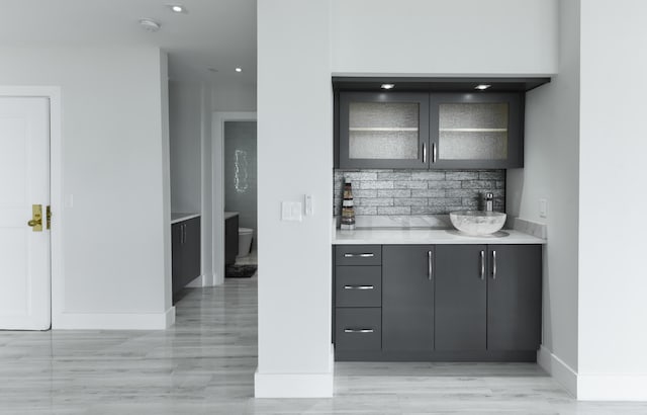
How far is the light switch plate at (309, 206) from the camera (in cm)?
278.9
